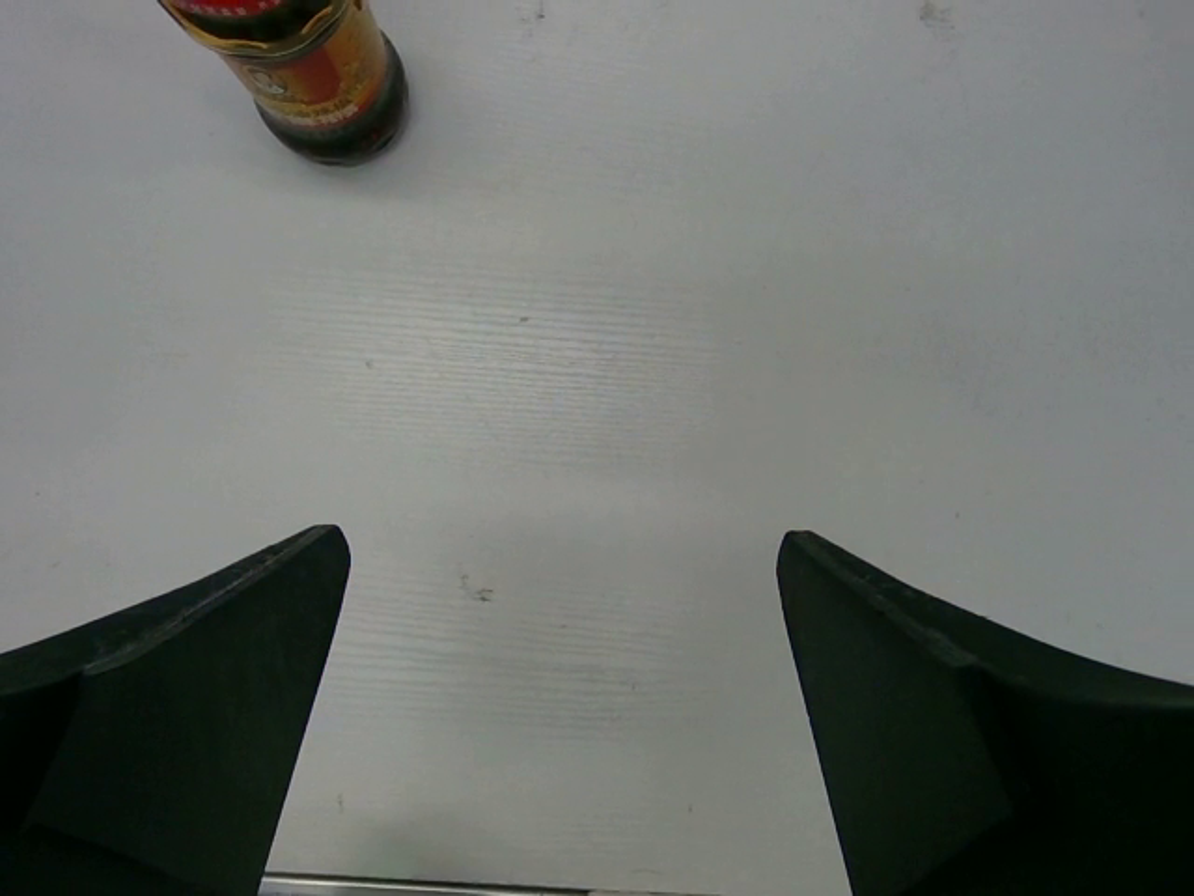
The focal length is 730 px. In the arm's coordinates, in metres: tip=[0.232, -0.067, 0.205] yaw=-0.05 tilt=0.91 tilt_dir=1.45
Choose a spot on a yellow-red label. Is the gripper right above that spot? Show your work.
Yellow-red label: pixel (318, 88)
Going straight down, the gripper lands at: (541, 506)
Error right in the picture ≈ -0.084 m
Error up in the picture ≈ 0.156 m
Picture right, in the arm's axes = (cos(yaw), sin(yaw)) = (cos(-0.05), sin(-0.05)) = (0.999, -0.050)
Picture up, in the arm's axes = (-sin(yaw), cos(yaw)) = (0.050, 0.999)
Move = error right * picture right + error up * picture up = -0.084 * (0.999, -0.050) + 0.156 * (0.050, 0.999) = (-0.076, 0.160) m
New position = tip + move = (0.232, -0.067) + (-0.076, 0.160) = (0.156, 0.093) m
Length of the move = sqrt((-0.076)^2 + 0.160^2) = 0.177 m
Lined up (within 0.02 m)? 0.177 >= 0.02, so no
